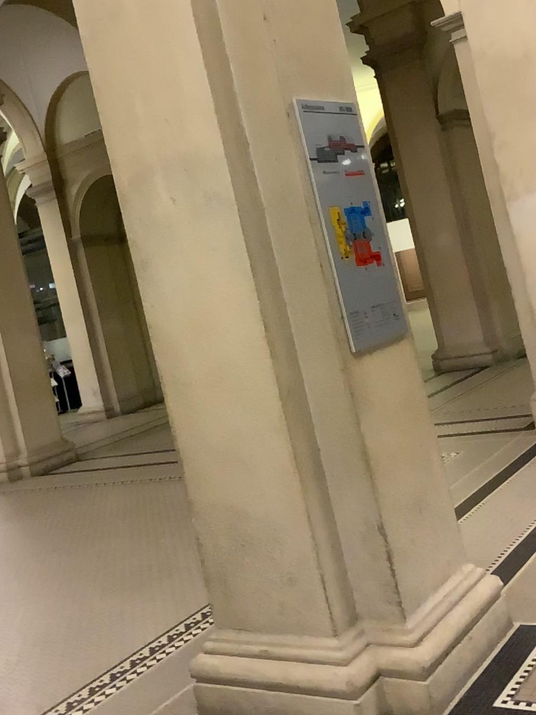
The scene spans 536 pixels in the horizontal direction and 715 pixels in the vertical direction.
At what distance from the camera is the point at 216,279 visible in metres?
3.02

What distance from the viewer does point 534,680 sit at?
9.87 ft

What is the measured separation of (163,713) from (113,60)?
2.42m

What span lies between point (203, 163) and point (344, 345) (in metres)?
0.79

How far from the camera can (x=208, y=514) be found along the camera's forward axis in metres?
3.26

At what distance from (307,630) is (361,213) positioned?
1469 mm

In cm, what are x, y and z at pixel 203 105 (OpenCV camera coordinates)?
(-22, -86, 294)

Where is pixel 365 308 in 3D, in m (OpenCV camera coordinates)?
(0.35, -0.18, 3.15)

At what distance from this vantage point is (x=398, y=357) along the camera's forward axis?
10.5 ft

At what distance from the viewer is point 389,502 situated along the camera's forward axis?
3060mm

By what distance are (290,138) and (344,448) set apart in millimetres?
1077

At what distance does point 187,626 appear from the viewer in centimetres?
417

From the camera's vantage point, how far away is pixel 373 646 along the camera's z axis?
120 inches

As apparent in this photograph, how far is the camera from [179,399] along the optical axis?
3236mm

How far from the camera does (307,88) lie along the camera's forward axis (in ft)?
10.2

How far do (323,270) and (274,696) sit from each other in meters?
1.45

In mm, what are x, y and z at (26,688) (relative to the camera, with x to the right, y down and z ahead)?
(-1037, 1413, 3882)
